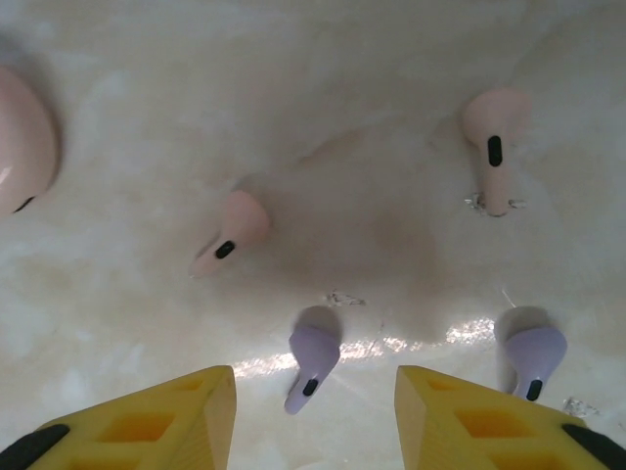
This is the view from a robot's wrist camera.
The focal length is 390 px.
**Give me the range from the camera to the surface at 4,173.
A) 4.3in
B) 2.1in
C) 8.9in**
A

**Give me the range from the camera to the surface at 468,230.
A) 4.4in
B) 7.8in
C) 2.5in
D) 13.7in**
A

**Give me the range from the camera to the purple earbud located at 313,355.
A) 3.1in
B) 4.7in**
B

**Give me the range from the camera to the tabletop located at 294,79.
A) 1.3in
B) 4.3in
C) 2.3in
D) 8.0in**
B

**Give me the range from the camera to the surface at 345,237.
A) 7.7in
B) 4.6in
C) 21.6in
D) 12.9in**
B

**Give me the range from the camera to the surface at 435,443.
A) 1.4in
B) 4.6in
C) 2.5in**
C

